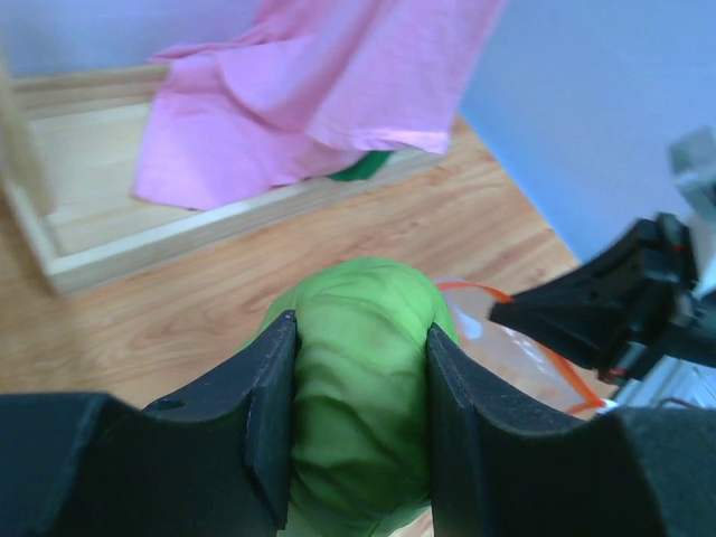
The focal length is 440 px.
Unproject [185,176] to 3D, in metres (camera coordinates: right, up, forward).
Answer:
(-0.220, 0.118, 0.532)

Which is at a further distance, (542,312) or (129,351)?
(129,351)

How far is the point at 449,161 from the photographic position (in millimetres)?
753

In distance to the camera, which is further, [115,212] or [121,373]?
[115,212]

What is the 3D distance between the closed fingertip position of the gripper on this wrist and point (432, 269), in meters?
0.487

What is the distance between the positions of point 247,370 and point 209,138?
0.544m

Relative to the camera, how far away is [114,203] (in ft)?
1.591

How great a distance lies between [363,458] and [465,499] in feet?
0.106

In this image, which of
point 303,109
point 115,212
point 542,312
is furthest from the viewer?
point 303,109

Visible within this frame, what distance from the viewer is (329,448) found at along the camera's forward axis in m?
0.108

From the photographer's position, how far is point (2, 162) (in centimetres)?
39.0

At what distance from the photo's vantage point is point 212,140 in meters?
0.569

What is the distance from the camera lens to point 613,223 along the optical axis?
0.751 meters

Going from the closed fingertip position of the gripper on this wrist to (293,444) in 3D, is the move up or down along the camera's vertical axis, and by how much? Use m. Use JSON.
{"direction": "down", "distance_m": 0.027}

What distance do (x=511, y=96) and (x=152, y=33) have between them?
59.9 cm

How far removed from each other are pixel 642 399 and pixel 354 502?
71.9 centimetres

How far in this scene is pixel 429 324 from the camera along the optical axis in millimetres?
134

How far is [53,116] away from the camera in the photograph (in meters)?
0.501

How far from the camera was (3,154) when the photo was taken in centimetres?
37.8

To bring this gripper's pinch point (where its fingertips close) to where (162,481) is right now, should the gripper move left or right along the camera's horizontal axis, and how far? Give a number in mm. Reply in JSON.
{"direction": "left", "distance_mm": 23}

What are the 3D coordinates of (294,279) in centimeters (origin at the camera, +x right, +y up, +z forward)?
(-8.5, -0.8, 53.4)

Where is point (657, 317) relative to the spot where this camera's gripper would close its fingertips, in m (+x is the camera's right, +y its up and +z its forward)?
(0.174, -0.008, 0.106)

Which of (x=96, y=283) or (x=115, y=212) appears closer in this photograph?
(x=96, y=283)

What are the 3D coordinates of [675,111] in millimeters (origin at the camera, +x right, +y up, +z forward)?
(451, 234, 628)

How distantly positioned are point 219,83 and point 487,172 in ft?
1.522

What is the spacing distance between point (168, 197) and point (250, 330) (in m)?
0.186

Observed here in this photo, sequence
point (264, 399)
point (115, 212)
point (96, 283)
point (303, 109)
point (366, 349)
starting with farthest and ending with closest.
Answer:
point (303, 109) → point (115, 212) → point (96, 283) → point (366, 349) → point (264, 399)
